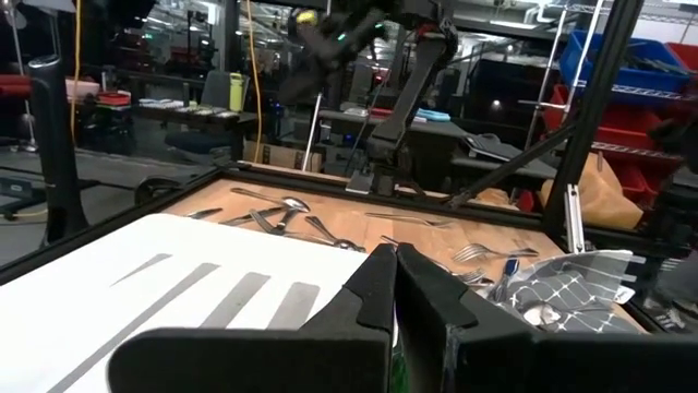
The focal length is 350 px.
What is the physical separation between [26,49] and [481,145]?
4.387 meters

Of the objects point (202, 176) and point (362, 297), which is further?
point (202, 176)

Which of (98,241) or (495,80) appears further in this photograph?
(495,80)

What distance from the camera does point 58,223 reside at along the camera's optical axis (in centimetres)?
200.0

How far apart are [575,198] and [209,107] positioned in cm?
223.9

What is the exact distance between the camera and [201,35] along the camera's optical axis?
3.462 metres

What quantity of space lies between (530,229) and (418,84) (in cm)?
39.4

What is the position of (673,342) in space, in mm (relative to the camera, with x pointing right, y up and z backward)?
(31, -14, -33)

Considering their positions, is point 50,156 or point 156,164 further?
point 156,164

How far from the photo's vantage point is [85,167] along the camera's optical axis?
11.058ft

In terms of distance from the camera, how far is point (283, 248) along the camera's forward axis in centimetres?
45.3

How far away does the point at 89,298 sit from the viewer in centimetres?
34.7

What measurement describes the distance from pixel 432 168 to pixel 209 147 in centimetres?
222.3

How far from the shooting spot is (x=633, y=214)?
1.659 meters

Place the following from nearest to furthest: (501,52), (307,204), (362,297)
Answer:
(362,297) < (307,204) < (501,52)

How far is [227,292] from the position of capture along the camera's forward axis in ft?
1.265

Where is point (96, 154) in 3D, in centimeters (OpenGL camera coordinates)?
(-280.4, 50.1, -383.8)

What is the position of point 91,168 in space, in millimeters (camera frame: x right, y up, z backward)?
(-2534, 306, -3396)

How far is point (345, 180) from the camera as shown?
2.806ft

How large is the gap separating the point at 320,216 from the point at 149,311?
362mm

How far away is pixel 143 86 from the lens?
233.3cm

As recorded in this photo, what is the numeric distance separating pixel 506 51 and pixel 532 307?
3175 millimetres

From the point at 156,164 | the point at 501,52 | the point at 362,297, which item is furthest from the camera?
the point at 156,164
